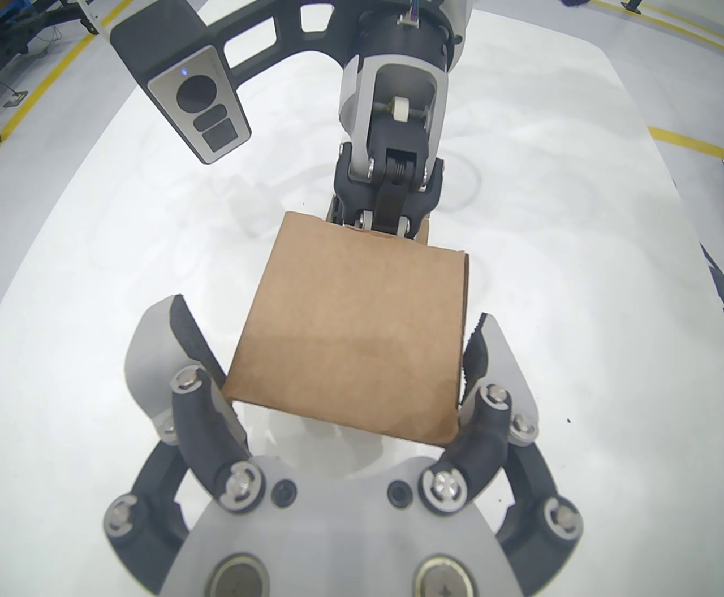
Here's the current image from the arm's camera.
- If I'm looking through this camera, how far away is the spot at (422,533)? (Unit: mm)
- About 51 mm.
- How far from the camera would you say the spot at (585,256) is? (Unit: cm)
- Somewhere near 21.9 cm.
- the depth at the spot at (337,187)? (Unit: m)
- Estimated at 0.123 m.
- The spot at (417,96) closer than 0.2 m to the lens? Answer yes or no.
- Yes.
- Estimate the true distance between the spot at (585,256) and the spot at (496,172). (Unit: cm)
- Close to 10.8 cm.
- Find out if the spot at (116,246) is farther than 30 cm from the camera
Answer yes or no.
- No.
